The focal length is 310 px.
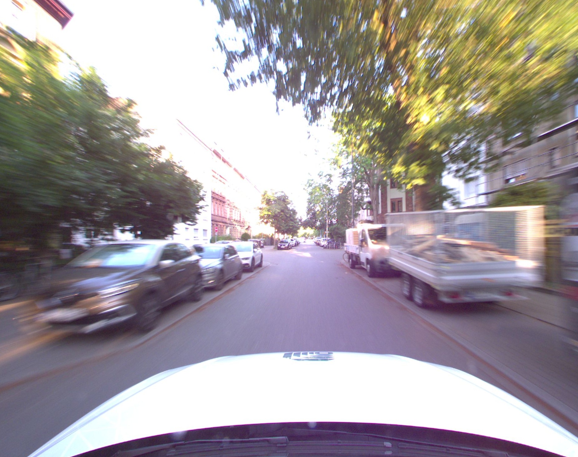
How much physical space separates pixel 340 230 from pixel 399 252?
57.2 meters

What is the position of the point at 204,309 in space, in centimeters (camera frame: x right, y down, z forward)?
(-188, 182, 697)

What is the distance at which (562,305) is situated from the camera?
3.13 meters

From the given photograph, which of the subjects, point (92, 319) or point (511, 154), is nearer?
point (92, 319)

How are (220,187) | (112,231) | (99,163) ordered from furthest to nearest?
(220,187) > (112,231) > (99,163)

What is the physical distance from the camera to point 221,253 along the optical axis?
1044 centimetres

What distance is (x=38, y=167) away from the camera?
8.42 metres

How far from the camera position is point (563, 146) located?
1372 cm

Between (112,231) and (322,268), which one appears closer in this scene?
(112,231)

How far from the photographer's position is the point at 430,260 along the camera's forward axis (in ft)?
19.1

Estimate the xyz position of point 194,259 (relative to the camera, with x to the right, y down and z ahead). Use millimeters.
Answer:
(-2277, 755, 7587)

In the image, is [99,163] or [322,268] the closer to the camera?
[99,163]

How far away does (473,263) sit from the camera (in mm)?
5447

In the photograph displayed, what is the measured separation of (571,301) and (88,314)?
6.13 meters

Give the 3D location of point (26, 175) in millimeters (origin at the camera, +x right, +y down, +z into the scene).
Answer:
(-7931, -1587, 9737)

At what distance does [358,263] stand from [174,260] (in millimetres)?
10833

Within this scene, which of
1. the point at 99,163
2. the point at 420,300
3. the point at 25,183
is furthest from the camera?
the point at 99,163

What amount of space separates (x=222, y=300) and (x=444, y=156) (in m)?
8.35

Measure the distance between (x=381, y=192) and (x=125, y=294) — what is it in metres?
48.4

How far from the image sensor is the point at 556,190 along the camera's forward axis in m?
3.16

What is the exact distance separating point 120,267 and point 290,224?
57163mm

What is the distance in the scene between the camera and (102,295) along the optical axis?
4.66 metres

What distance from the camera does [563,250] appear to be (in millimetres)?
3076
